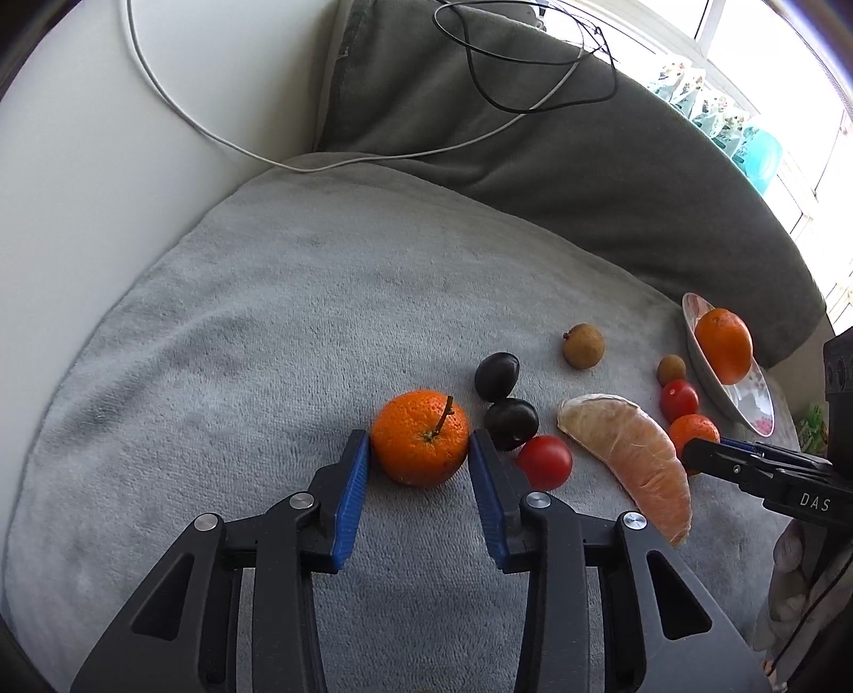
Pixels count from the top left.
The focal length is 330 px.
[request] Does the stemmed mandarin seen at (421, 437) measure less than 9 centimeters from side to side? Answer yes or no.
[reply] yes
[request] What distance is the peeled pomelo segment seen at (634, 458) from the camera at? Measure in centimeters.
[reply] 14.0 centimeters
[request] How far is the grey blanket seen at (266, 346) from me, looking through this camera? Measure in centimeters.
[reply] 13.7 centimeters
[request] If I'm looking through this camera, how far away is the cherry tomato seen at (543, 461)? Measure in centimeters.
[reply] 12.4 centimeters
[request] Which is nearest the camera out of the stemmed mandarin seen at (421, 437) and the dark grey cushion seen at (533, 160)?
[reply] the stemmed mandarin
